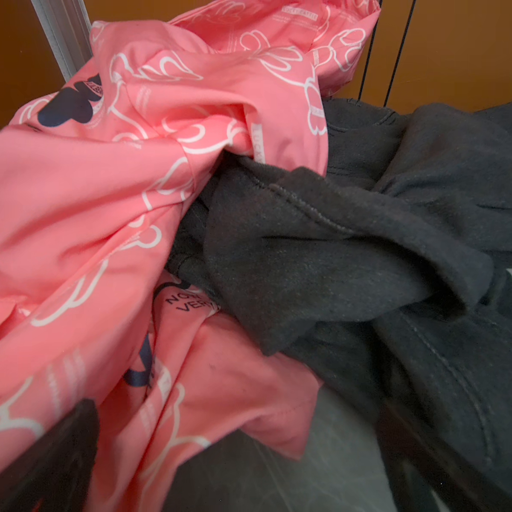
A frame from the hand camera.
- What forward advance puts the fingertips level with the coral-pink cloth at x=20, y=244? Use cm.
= 4.9
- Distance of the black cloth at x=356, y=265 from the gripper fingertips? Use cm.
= 6.6
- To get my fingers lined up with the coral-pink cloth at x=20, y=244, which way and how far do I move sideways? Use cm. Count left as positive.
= +9.2
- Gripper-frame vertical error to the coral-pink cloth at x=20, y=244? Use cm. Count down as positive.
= -3.6
